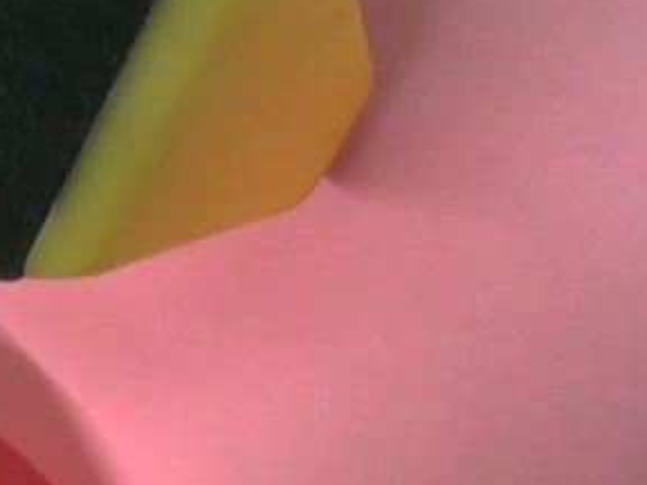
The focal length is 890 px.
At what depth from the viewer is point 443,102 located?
9.6 centimetres

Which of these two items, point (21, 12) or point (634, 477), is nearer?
point (21, 12)

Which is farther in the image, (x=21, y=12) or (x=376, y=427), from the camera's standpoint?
(x=376, y=427)

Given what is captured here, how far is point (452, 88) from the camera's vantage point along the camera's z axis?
0.097 metres

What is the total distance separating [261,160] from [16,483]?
5.9cm

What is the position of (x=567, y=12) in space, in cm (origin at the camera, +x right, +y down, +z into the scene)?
(2.4, -2.2, 9.4)

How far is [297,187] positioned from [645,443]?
0.040 metres

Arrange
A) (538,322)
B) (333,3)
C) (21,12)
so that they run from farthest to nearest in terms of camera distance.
(538,322), (333,3), (21,12)

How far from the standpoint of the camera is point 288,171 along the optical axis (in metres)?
0.083

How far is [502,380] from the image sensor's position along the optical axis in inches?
3.47

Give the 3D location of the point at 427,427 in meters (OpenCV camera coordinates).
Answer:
(0.010, 0.019, 0.090)

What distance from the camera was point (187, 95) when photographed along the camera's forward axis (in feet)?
0.189

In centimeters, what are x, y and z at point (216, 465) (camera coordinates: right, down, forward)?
(-1.2, 2.5, 9.7)

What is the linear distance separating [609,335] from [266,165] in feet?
0.119

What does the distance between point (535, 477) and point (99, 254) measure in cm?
4.9

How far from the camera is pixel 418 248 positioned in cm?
9.4

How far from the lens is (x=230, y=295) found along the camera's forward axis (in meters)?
0.100

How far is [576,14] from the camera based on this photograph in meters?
0.093

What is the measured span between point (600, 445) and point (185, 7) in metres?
0.056

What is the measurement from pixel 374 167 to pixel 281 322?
0.019 metres

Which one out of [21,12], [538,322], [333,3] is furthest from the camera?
[538,322]

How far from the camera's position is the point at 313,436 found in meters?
0.094
